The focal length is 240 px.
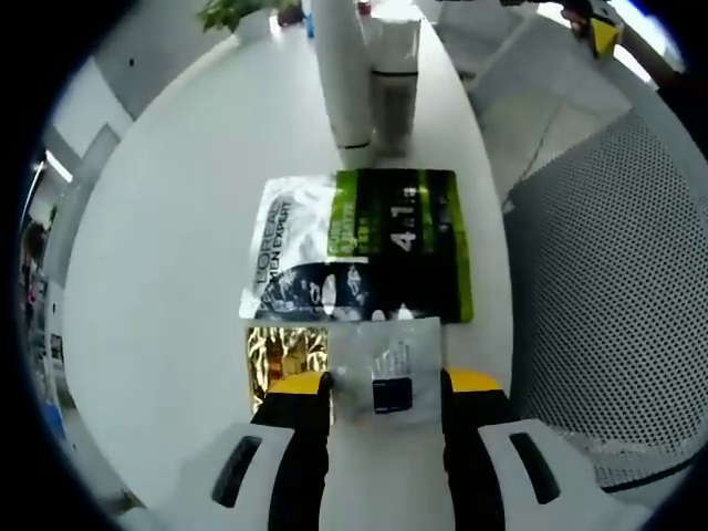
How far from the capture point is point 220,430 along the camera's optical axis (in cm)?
12.2

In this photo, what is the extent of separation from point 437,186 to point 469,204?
0.03 m

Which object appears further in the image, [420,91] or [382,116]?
[420,91]

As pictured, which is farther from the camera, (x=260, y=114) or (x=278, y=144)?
(x=260, y=114)

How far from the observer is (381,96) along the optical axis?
0.11 metres

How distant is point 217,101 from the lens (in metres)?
0.25

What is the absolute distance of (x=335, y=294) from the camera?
14.7 cm

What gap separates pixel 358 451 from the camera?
119 mm

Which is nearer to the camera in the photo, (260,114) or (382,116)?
(382,116)

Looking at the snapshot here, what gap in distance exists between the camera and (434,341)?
130 millimetres

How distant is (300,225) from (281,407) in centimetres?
12.4

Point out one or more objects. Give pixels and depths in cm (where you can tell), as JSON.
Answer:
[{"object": "white counter", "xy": [166, 254]}, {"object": "small clear sachet", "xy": [385, 365]}, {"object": "grey bottle", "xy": [394, 94], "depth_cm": 11.3}, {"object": "white tube", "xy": [341, 72], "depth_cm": 8.6}, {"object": "gold foil packet", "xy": [282, 352], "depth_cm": 13.9}]

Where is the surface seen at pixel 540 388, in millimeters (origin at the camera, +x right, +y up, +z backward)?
(119, -85, -125)

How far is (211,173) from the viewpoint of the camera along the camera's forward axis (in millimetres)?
192

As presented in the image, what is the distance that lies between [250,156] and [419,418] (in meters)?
0.27

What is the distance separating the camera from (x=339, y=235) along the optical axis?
156mm

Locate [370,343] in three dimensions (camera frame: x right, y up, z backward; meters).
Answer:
(-0.004, -0.040, -0.128)

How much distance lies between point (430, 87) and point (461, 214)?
187 mm
